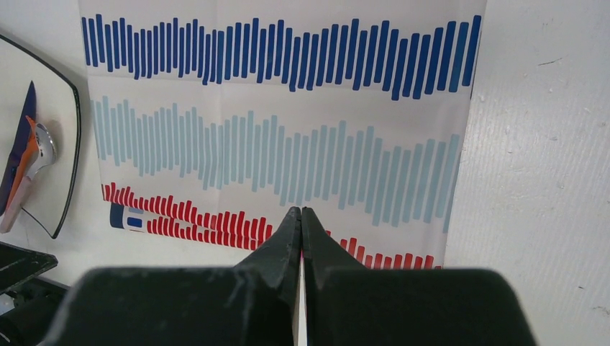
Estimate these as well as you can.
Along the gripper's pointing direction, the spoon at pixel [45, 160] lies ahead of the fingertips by 188 millimetres.
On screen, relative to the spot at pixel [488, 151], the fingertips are lower.
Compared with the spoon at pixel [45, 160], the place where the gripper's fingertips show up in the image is lower.
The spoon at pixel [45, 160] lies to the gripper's left.
